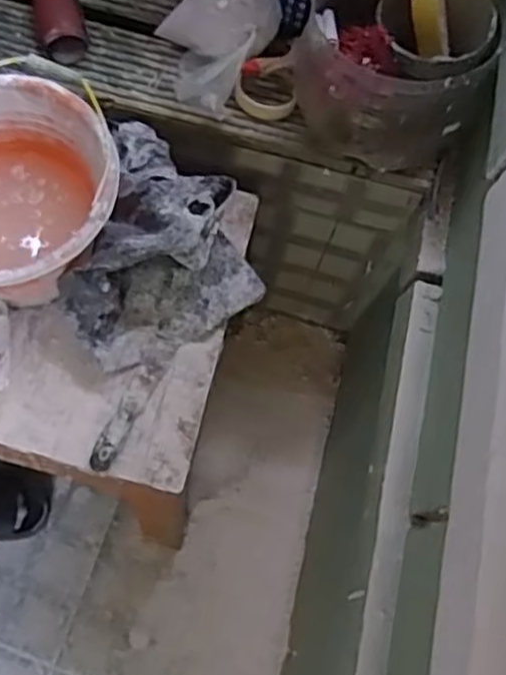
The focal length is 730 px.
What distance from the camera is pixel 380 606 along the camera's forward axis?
813 millimetres

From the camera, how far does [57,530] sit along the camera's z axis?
1283 mm

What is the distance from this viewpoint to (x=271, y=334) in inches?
56.62

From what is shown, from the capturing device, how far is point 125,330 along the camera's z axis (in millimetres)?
938

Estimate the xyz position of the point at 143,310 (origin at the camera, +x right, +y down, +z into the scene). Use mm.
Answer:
(-145, -35, 956)

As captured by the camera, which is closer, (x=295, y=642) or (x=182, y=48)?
(x=182, y=48)

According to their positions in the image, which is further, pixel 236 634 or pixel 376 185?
pixel 236 634

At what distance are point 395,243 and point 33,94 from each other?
22.95 inches

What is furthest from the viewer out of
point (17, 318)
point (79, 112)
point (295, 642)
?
point (295, 642)

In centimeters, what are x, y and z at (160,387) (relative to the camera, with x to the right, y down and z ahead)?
(-12.1, 6.3, 94.1)

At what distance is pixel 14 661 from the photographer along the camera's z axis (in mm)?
1208

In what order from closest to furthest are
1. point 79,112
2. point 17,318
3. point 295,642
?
1. point 79,112
2. point 17,318
3. point 295,642

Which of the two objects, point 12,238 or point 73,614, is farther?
point 73,614

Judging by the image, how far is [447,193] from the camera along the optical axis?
994 mm

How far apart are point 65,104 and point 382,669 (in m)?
0.730

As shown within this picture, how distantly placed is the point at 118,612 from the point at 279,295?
0.628 metres

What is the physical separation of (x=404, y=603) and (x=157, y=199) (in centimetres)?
54.8

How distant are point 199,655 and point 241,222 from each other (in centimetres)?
72.5

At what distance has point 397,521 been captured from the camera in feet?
2.785

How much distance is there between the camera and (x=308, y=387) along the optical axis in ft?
4.610

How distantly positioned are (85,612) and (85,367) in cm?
52.2

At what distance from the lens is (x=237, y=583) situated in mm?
1281

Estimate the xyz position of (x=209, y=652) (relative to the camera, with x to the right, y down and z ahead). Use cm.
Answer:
(-7.5, 52.3, 124.5)
